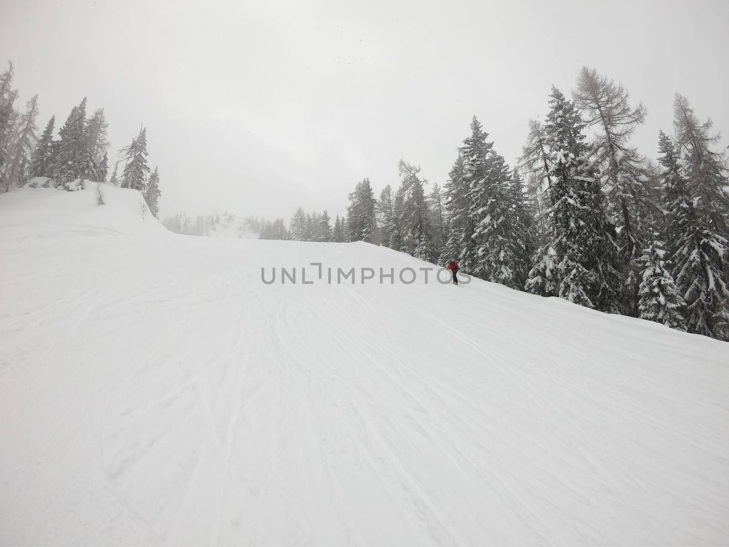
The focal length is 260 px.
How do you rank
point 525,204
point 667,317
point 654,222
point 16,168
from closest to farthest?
point 667,317
point 654,222
point 525,204
point 16,168

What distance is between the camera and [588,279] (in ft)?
45.2

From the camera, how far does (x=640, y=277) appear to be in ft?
48.8

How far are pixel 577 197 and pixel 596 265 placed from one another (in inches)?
151

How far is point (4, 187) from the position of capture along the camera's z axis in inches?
1212

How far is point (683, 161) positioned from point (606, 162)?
7387 millimetres

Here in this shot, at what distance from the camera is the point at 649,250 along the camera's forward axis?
13625 millimetres

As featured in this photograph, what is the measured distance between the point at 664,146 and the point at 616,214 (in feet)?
14.6

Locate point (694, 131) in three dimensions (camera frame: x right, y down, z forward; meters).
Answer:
(20.20, -8.73, 16.14)

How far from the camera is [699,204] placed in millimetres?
16016

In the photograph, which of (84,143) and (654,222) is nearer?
(654,222)

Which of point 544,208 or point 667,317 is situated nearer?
point 667,317

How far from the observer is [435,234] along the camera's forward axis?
33.7 m

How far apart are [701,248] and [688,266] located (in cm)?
116

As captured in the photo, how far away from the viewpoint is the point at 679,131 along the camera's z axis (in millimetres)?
16891

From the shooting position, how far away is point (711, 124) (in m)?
16.2

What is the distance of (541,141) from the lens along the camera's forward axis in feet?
55.5

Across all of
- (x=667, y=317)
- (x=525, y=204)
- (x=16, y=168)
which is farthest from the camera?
(x=16, y=168)

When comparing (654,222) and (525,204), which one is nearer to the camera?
(654,222)

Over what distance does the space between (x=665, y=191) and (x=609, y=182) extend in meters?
5.27

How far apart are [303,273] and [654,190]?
1990 cm

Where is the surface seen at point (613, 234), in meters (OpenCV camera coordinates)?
(13.68, -2.11, 14.45)

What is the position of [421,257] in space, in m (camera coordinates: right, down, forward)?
(6.01, -1.67, 27.92)
